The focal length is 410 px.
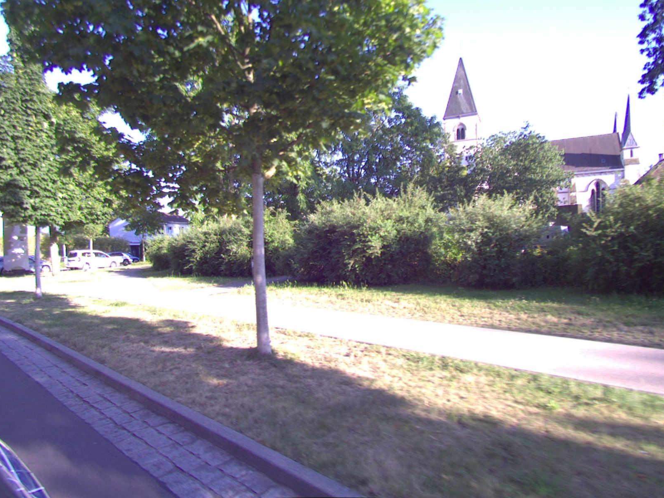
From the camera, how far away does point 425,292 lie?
1011 centimetres

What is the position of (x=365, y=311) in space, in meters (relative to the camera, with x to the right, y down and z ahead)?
(0.71, 1.28, 8.81)

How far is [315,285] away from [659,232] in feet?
28.9

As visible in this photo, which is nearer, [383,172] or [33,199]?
[33,199]

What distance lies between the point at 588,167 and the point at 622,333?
80.5 m

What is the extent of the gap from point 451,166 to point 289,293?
146 ft

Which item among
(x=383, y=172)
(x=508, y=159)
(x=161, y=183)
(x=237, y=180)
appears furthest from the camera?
(x=383, y=172)

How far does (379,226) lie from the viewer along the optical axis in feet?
36.6

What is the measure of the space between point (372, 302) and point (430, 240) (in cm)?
263

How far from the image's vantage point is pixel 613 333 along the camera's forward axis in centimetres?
592

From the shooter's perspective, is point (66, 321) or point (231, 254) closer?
point (66, 321)

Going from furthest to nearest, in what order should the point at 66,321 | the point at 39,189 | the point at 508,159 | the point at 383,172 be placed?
the point at 383,172 > the point at 508,159 > the point at 39,189 > the point at 66,321

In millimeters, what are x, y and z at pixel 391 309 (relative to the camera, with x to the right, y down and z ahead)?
(1259, 1229, 8684)

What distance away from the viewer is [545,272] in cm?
962

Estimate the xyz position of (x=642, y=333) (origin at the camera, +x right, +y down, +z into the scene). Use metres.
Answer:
(4.43, 1.16, 5.92)

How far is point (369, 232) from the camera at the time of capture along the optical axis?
10.8 meters

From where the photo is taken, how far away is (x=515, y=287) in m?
9.68

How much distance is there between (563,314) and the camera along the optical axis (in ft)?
23.3

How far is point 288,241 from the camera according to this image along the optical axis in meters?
16.3

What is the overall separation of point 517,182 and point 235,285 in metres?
33.4

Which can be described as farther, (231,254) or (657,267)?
(231,254)

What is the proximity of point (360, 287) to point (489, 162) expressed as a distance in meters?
39.5

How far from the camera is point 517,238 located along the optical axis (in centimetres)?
911
